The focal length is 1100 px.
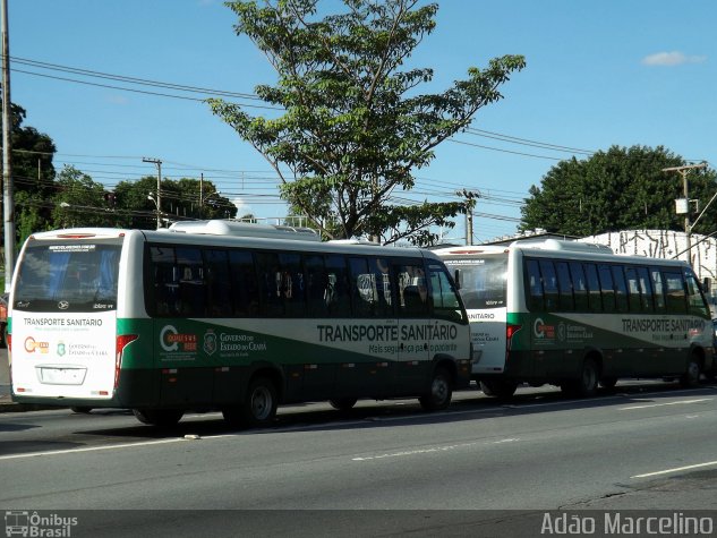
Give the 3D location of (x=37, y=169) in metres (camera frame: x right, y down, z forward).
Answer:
(-21.51, -6.69, 73.49)

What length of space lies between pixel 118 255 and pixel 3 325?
66.6 ft

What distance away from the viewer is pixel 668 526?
353 inches

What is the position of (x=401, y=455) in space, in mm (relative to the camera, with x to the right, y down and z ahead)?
(516, 2238, 13117)

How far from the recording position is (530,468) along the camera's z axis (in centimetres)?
1219

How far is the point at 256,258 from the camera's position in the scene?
55.1 feet

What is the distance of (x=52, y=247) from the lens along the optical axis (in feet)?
49.9

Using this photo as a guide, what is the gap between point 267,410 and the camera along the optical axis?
1669cm

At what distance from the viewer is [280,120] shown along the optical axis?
26.2 metres

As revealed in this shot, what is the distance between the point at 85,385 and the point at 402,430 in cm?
473

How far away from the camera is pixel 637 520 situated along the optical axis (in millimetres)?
9150

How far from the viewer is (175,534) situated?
834 cm

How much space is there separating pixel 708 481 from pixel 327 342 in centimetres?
777

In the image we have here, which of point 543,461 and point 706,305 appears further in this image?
point 706,305

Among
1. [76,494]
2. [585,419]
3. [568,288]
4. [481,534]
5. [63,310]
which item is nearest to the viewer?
[481,534]

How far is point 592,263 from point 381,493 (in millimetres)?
15099

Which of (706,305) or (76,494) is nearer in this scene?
(76,494)

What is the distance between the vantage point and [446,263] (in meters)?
22.8

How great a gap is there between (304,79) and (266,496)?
18.2 meters

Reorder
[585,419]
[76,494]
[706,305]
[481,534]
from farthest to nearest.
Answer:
[706,305]
[585,419]
[76,494]
[481,534]

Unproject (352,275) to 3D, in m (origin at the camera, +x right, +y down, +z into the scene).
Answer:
(-0.10, 0.11, 18.52)

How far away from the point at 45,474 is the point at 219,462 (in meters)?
1.95

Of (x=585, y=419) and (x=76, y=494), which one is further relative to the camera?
(x=585, y=419)
